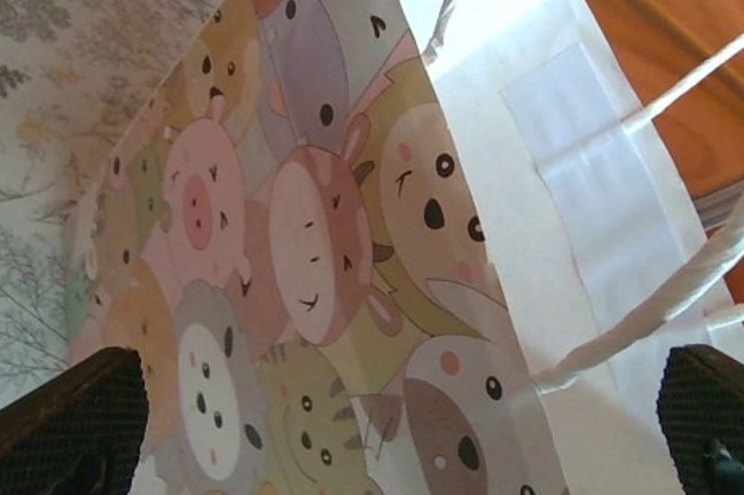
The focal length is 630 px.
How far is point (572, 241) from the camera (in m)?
0.242
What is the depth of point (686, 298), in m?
0.088
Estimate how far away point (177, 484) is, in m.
0.220
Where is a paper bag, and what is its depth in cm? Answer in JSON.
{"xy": [290, 233], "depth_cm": 17.9}
